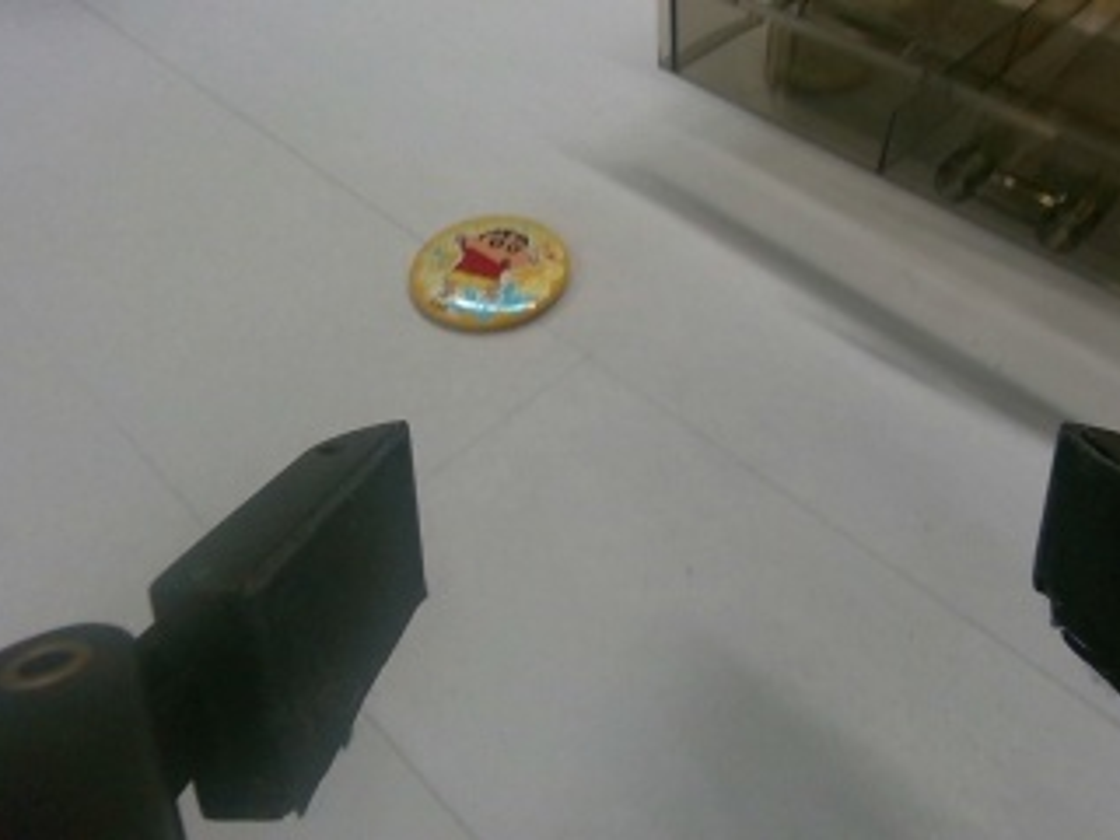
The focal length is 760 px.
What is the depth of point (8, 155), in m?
0.244
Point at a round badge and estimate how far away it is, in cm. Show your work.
Location: (488, 271)
Endpoints: (411, 274), (565, 274)
Span in pixels = 565 − 411 = 154 px
Physical span ≈ 4.2 cm
Depth = focal length × physical span / span in pixels = 760 × 4.2 / 154 = 20.7 cm
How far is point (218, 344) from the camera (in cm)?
19.6
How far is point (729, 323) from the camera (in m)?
0.206
